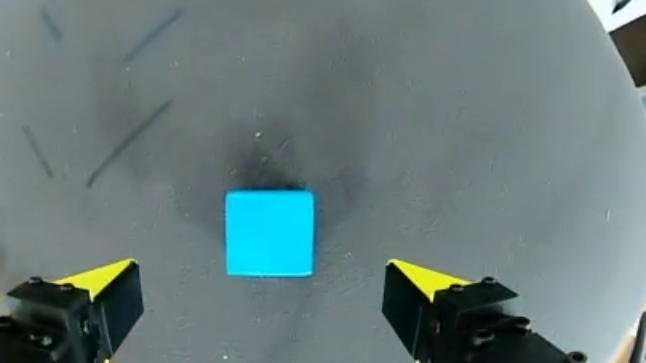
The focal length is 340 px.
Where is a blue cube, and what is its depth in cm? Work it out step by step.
Pixel: (269, 223)
Edge pixels: (226, 234), (312, 234)
Size in the image = 312 - 226 = 86 px
True size ≈ 2.9 cm
Depth = focal length × true size / size in the image = 340 × 2.9 / 86 = 11.5 cm
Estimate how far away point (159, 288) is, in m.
0.141
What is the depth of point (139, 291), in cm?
10.4
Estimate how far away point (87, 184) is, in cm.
14.6
